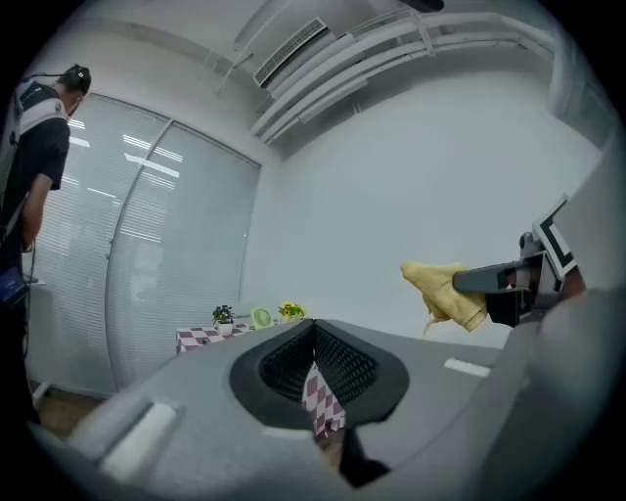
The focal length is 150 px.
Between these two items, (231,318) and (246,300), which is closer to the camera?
(231,318)

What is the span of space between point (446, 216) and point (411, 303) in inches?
19.05

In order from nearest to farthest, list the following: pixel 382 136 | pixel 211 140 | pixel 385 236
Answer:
pixel 385 236, pixel 382 136, pixel 211 140

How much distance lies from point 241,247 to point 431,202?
1506mm

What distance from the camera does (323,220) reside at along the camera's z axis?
114.5 centimetres

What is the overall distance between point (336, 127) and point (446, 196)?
1.35 metres

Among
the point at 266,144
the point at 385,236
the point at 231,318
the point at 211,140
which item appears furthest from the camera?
the point at 266,144

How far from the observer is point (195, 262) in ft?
3.25

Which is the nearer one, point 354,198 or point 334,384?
point 334,384

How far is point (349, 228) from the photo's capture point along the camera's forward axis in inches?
38.39

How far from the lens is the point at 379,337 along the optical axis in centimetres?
7.6

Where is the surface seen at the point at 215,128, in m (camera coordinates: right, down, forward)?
(-1.031, -1.285, 1.138)

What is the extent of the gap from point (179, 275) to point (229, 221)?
0.63 m

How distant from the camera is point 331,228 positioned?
3.546 feet

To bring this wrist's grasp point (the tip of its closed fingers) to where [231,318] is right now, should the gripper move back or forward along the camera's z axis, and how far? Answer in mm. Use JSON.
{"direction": "forward", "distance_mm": 552}

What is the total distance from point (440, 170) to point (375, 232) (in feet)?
1.82

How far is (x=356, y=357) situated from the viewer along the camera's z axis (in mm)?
63

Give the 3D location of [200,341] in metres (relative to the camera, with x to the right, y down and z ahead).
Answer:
(-0.493, 0.404, 0.492)

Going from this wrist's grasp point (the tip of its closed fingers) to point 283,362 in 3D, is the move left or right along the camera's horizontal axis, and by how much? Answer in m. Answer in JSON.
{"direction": "left", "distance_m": 0.024}

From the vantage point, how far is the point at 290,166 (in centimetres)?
169.8

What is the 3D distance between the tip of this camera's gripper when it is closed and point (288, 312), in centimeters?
91.7

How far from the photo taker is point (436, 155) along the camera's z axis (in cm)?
66.2

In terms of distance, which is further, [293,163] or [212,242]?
[293,163]

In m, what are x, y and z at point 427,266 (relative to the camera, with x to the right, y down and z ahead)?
(0.181, 0.028, 0.197)

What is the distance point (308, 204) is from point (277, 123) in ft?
3.66

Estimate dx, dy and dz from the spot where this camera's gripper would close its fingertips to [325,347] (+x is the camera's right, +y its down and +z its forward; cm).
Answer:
(0.1, 1.4, -2.1)

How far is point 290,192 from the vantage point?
1.54m
